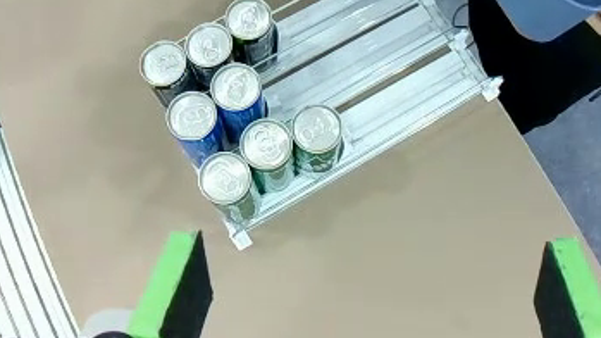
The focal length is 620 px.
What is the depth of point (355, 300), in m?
0.685
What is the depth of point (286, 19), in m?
0.801
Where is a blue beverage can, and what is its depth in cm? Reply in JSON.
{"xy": [193, 112], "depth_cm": 60.4}
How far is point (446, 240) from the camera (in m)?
0.717
